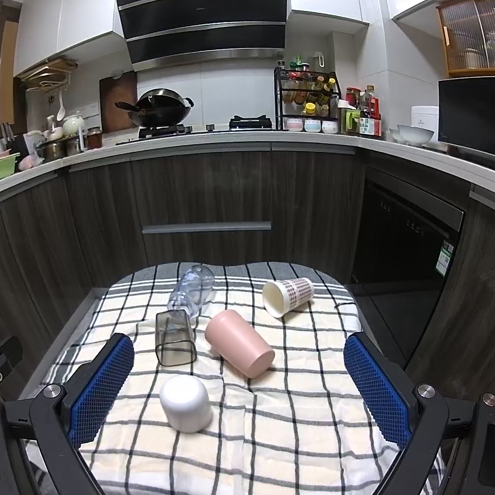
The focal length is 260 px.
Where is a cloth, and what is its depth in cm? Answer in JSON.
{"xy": [292, 444], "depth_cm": 28.2}
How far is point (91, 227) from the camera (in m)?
1.157
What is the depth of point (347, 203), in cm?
107.6
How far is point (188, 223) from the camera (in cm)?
114.9
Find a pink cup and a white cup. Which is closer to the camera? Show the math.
Pink cup: at (228, 332), depth ≈ 40.5 cm
White cup: at (283, 295), depth ≈ 48.6 cm
Depths: 40.5 < 48.6
Closer to the camera: pink cup
